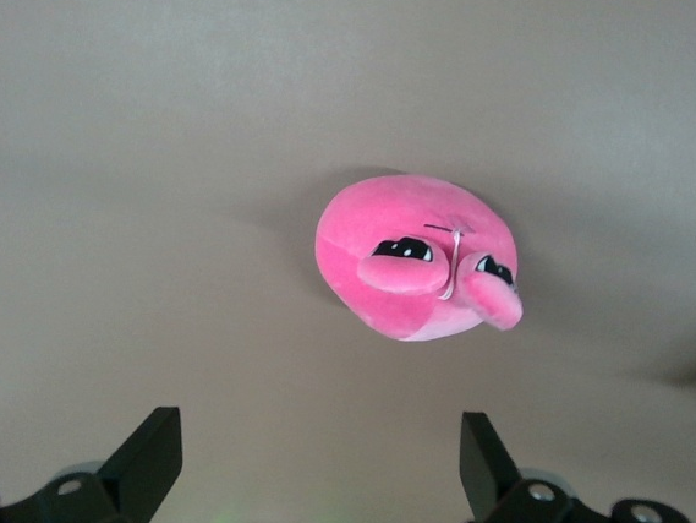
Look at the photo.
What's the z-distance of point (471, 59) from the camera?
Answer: 44.2 centimetres
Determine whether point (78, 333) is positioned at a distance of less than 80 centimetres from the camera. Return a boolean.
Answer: true
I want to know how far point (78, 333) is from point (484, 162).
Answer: 50.1 centimetres
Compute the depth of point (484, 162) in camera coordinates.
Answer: 46.9 centimetres
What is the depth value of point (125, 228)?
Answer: 51.8 centimetres
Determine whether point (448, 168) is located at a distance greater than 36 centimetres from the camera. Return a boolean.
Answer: true
